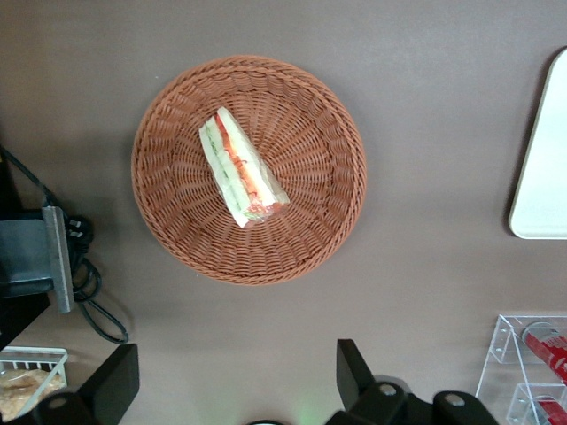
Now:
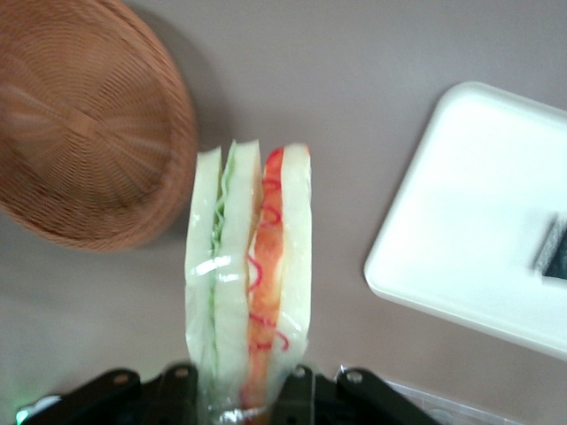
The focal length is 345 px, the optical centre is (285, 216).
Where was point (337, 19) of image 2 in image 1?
[452, 25]
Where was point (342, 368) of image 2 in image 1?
[502, 318]
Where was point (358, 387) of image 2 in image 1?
on the gripper
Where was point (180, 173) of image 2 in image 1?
[357, 187]
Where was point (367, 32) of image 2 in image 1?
[478, 28]
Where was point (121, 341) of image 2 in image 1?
[298, 354]
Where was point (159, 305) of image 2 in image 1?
[330, 311]
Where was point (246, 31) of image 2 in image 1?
[377, 56]
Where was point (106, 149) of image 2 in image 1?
hidden
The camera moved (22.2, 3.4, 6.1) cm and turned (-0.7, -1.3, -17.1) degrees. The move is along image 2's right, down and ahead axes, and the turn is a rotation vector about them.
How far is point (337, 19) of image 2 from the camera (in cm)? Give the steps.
In image 1: (452, 25)
Lens distortion: small
Corrected for the turn = (452, 25) rotated by (0.7, 1.3, 17.1) degrees = (513, 77)
Shift in x = 513 - 337 = 176 px
Pixels from centre = 513 - 285 = 228 px
Depth = (focal length * move right - pixels from centre * move ahead) / shift = (345 * 22.2 - 228 * 6.1) / 176 = (7659 - 1390.8) / 176 = 6268.2 / 176 = 35.6 cm
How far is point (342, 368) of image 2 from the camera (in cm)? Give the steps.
In image 1: (502, 318)
Lens distortion: small
Corrected for the turn = (502, 318) rotated by (0.7, 1.3, 17.1) degrees = (472, 376)
Shift in x = 472 - 342 = 130 px
Pixels from centre = 472 - 285 = 187 px
Depth = (focal length * move right - pixels from centre * move ahead) / shift = (345 * 22.2 - 187 * 6.1) / 130 = (7659 - 1140.7) / 130 = 6518.3 / 130 = 50.1 cm
